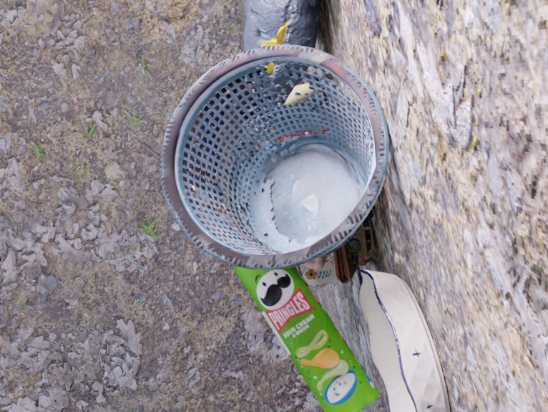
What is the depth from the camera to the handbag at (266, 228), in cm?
95.1
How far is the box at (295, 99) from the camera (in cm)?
99.4
